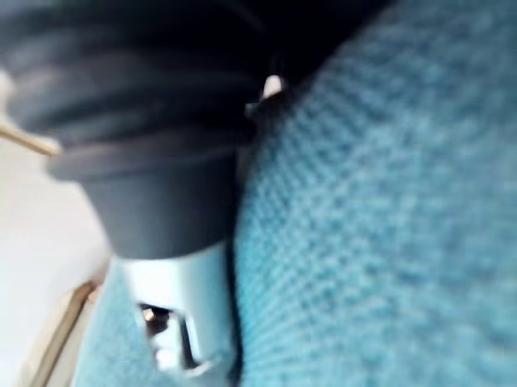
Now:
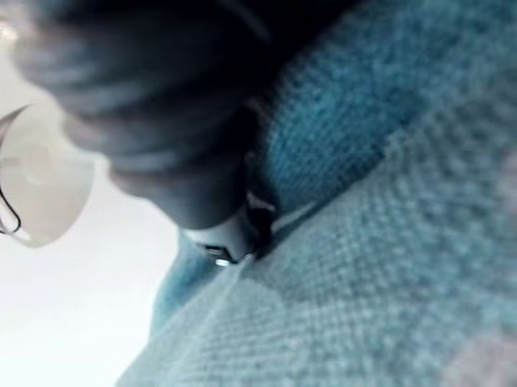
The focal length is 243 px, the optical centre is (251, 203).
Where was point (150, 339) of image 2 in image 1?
out of view
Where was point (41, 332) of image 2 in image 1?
out of view
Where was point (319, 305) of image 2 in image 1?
out of view
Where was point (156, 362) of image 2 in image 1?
out of view
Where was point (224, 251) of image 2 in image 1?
on the gripper
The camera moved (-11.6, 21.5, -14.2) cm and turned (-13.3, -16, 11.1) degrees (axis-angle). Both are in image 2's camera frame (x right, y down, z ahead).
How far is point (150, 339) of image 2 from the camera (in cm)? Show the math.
Same point in image 1: out of view, so can't triangulate
Estimated depth ≈ 12.7 cm
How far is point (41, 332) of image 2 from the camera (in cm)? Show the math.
Same point in image 1: out of view, so can't triangulate
Estimated depth ≈ 58.8 cm
